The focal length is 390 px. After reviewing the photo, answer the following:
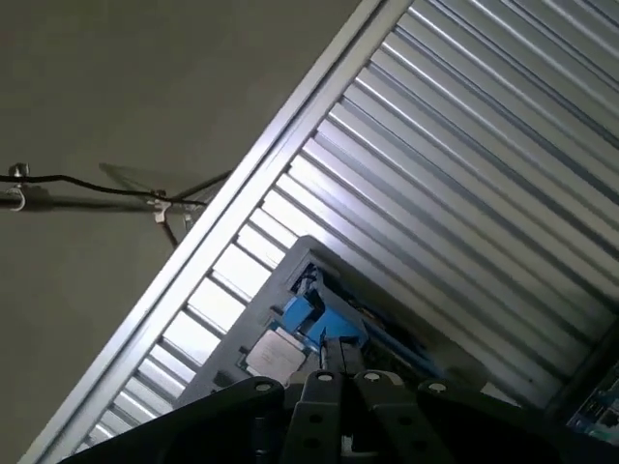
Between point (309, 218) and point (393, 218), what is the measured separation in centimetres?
7.6

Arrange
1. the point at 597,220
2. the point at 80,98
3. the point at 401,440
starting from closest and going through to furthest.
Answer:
the point at 401,440, the point at 597,220, the point at 80,98

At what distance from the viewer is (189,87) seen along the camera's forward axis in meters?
1.12

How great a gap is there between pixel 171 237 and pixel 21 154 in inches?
21.50

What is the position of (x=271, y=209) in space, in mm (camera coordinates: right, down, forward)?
(-34, -26, 350)

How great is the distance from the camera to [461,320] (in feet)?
1.14

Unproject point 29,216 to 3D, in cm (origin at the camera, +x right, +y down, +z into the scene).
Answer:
(-85.9, -6.6, 116.5)

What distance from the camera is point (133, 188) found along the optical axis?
3.700ft

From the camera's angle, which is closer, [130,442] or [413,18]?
[130,442]

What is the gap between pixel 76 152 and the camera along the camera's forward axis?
1.14m

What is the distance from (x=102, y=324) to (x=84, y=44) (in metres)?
0.84

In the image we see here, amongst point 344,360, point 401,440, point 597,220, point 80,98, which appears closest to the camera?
point 401,440

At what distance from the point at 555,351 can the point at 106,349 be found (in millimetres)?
414

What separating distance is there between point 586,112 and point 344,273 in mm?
262

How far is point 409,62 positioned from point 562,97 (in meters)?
0.14

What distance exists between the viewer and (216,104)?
3.668ft

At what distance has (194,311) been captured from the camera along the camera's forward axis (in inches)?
13.91

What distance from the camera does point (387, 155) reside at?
13.71 inches

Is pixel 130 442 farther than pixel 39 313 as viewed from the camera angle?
No

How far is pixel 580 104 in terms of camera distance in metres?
0.34

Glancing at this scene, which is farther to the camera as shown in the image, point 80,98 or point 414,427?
point 80,98

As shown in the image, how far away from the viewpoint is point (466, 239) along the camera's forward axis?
0.35 meters

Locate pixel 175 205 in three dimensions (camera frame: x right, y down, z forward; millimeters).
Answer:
(-375, -90, 1076)
